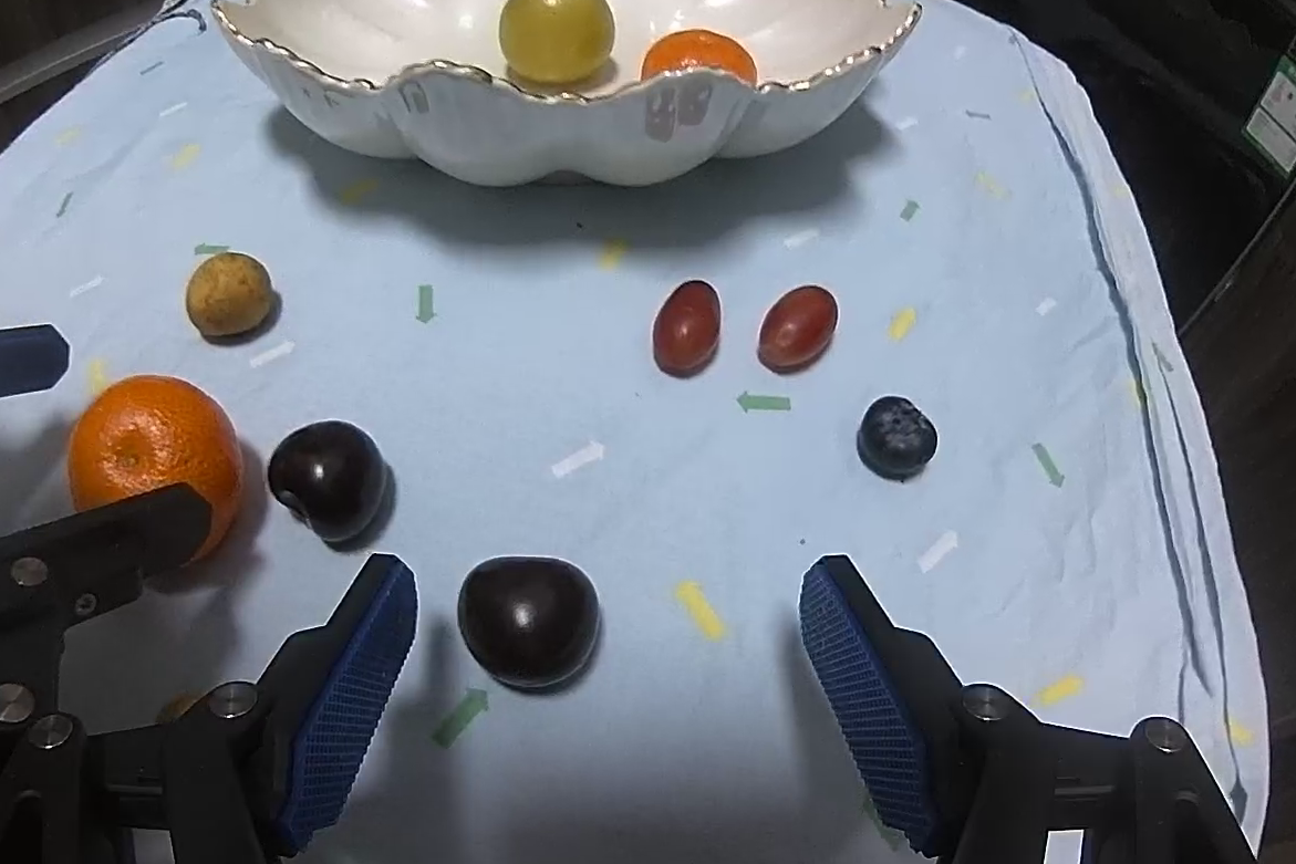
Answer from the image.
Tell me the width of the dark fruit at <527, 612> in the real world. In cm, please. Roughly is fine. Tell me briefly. About 3 centimeters.
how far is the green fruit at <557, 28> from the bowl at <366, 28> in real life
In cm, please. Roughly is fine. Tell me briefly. It comes to 11 centimeters.
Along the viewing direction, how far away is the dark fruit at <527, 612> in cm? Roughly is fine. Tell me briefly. 13 centimeters, roughly.
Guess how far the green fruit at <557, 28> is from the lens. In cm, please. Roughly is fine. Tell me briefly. The green fruit at <557, 28> sits about 24 centimeters away.
